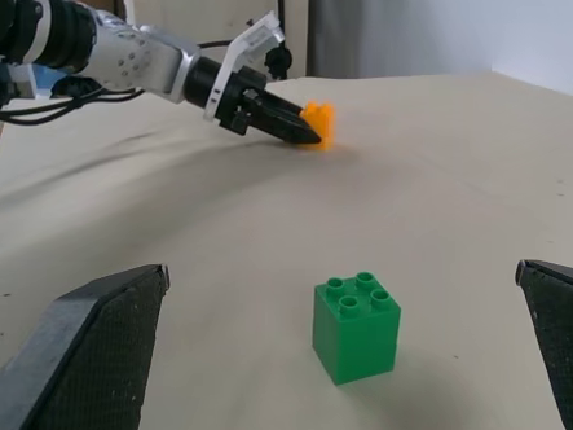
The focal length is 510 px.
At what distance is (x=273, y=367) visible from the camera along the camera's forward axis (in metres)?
0.243

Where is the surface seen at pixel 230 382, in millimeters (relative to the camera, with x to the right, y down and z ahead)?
(-26, 77, 234)

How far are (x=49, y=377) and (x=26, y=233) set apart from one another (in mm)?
334

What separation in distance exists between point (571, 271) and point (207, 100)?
44.6cm

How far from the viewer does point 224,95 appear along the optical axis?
0.487m

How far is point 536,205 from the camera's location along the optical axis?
1.352 ft

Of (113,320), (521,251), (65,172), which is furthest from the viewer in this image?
(65,172)

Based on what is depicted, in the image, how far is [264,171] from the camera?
46.6 cm

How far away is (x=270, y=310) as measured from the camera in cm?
28.2

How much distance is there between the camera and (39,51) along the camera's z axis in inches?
15.49

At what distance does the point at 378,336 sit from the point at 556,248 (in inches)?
7.61

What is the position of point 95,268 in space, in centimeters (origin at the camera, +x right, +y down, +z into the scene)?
(-11.8, 3.3, 32.1)

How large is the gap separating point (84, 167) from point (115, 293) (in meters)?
0.421

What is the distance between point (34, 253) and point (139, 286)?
0.283 m

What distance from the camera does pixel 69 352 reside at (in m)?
0.066

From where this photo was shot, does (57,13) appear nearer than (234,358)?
No

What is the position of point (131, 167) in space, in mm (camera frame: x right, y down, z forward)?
(-139, -42, 471)

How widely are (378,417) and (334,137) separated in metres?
0.383

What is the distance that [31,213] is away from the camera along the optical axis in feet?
1.277

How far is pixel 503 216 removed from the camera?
39.1cm

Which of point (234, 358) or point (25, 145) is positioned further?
point (25, 145)

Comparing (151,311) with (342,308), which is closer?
(151,311)

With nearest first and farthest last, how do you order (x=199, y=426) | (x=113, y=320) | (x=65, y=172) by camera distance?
(x=113, y=320) < (x=199, y=426) < (x=65, y=172)
